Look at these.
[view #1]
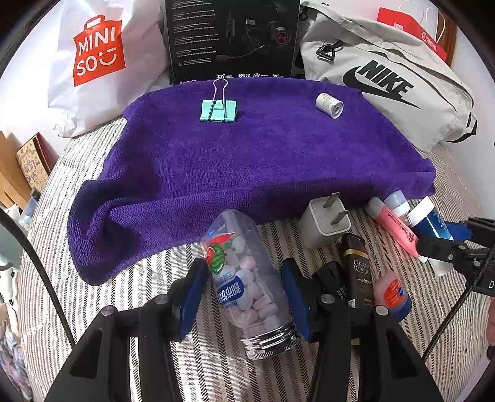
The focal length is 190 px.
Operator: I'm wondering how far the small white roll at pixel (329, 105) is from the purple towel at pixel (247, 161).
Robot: Around 15.3 centimetres.
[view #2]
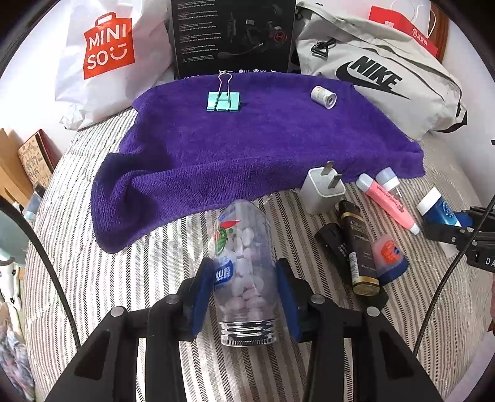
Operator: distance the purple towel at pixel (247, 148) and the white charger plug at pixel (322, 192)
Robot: Estimated: 8.9 centimetres.
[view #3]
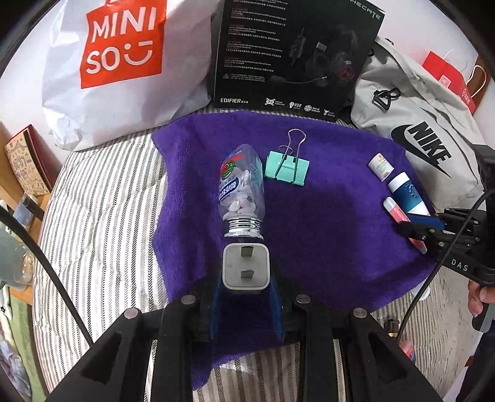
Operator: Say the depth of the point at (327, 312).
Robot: The depth is 6.4 centimetres.
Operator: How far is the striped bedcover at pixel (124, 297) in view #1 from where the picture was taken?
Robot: Roughly 10.8 centimetres.
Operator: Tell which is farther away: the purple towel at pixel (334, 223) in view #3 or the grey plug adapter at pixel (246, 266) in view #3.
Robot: It's the purple towel.
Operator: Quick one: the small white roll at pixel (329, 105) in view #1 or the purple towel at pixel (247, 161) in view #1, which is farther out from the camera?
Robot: That would be the small white roll.
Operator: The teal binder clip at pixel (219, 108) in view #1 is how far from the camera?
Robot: That's 19.5 centimetres.
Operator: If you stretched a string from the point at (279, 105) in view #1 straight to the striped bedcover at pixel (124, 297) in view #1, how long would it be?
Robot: That's roughly 28.0 centimetres.
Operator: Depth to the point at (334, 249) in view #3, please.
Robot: The depth is 15.9 centimetres.
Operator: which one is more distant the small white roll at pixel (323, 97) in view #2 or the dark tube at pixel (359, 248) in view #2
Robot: That's the small white roll.
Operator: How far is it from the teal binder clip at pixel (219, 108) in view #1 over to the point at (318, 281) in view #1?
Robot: That's roughly 20.1 centimetres.
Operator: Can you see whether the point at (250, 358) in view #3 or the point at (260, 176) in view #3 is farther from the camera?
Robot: Looks like the point at (260, 176) in view #3.
